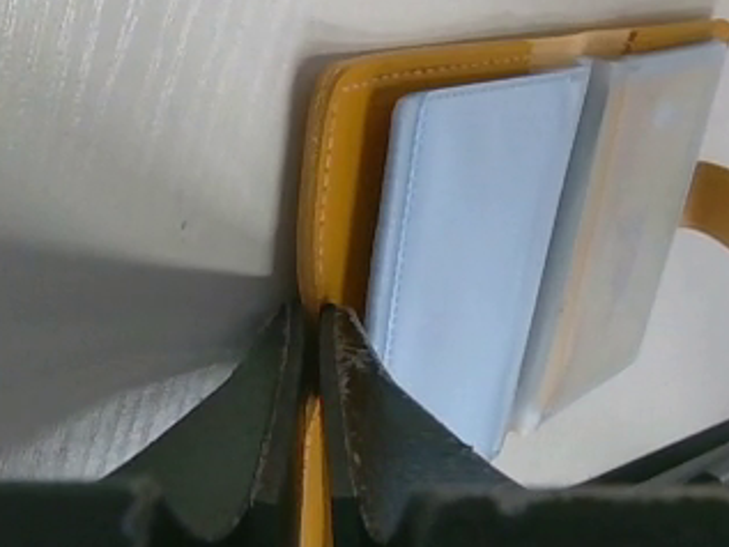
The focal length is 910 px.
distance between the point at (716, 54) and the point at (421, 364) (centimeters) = 13
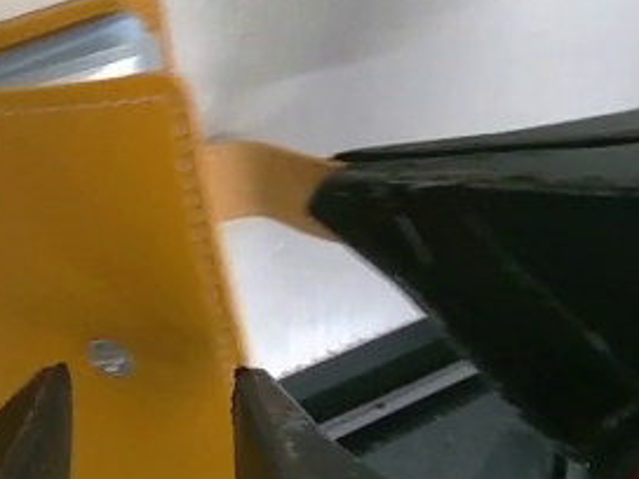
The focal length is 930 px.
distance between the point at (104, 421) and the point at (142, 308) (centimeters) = 3
